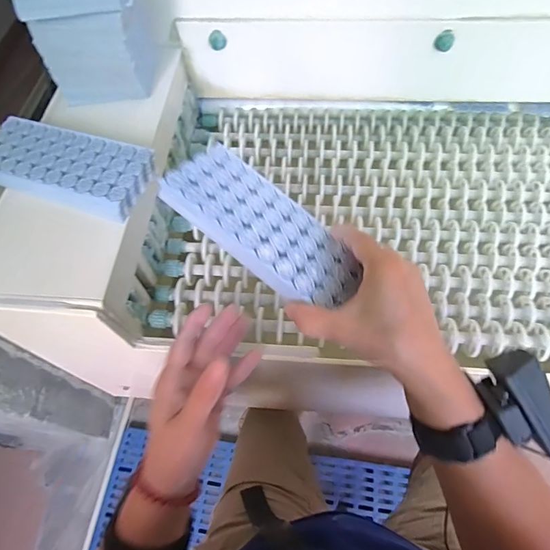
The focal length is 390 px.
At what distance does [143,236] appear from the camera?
1.464ft

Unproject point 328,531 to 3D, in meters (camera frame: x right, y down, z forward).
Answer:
(0.054, 0.258, 0.402)

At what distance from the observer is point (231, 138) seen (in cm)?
62.2

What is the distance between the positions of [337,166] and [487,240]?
0.225 metres

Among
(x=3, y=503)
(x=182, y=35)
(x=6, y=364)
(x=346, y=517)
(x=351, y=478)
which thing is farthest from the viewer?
(x=3, y=503)

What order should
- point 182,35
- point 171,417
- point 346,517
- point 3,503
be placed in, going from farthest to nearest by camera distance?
1. point 3,503
2. point 182,35
3. point 346,517
4. point 171,417

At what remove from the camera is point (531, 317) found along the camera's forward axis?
448mm

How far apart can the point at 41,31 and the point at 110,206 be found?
0.204m

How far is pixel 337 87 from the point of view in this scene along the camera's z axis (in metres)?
0.625

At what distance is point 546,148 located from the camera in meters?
0.574

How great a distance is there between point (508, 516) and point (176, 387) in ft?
0.840

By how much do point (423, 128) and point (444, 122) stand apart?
0.111ft

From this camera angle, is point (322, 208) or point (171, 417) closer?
point (171, 417)

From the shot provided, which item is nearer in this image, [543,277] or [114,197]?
[114,197]

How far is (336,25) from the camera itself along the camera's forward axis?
1.810 feet

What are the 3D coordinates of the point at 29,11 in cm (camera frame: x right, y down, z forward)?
(-24.4, -26.1, 37.8)

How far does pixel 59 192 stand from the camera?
0.398 m

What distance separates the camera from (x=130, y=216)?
1.343 feet

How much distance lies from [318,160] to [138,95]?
257 mm

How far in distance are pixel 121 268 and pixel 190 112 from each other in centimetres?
31.6

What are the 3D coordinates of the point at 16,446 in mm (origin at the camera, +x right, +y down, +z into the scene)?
(-879, 581, 1329)

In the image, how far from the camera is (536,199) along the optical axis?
53.0 cm

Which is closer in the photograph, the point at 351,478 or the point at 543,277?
the point at 543,277
